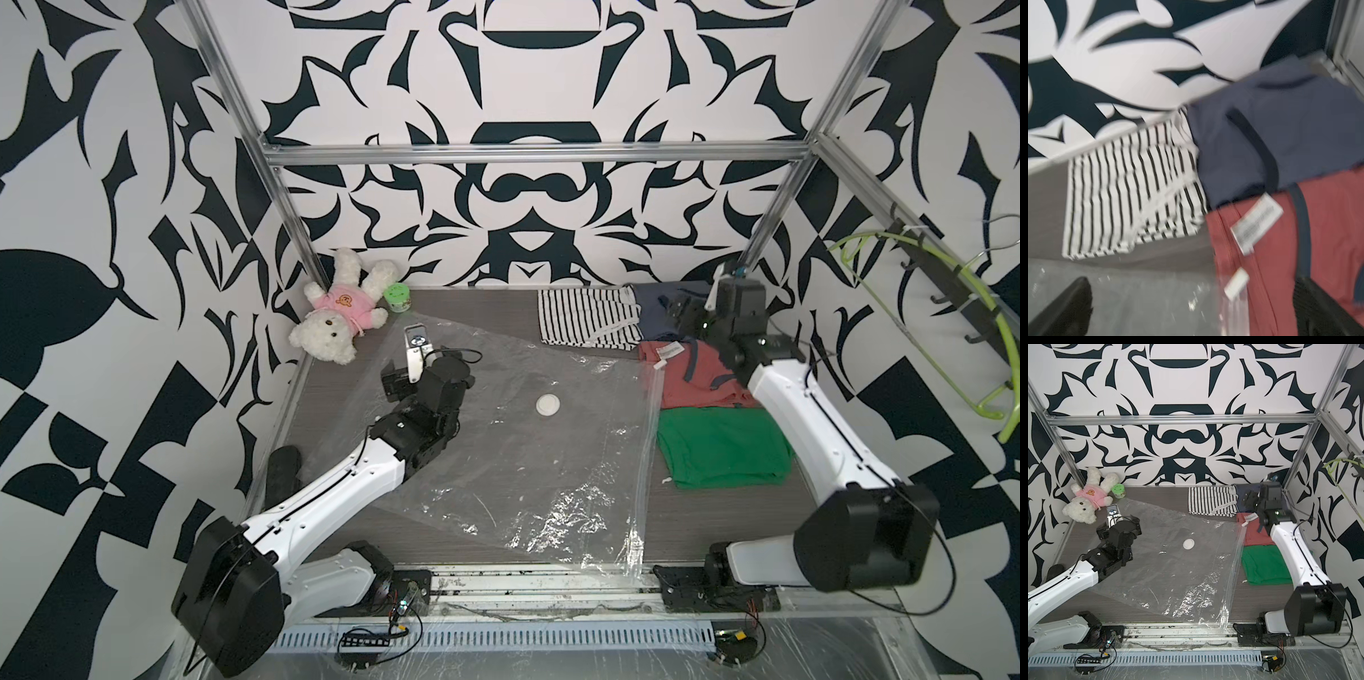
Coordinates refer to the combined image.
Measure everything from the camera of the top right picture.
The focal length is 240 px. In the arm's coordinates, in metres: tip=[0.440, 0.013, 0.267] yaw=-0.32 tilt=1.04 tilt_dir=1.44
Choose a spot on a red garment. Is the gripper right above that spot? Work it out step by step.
Red garment: pixel (1346, 251)
Going straight down, the gripper lands at: (1260, 301)
Error right in the picture ≈ 0.108 m
Error up in the picture ≈ 0.049 m
Picture right, in the arm's axes = (cos(yaw), sin(yaw)) = (cos(-0.32), sin(-0.32)) = (0.949, -0.315)
Picture up, in the arm's axes = (-sin(yaw), cos(yaw)) = (0.315, 0.949)
Move = error right * picture right + error up * picture up = 0.108 * (0.949, -0.315) + 0.049 * (0.315, 0.949) = (0.118, 0.012) m
Goal = tip + move = (0.440, 0.013) + (0.118, 0.012) = (0.558, 0.025) m
Distance to move = sqrt(0.118^2 + 0.012^2) = 0.119 m
Lined up (within 0.02 m)? 0.119 >= 0.02, so no
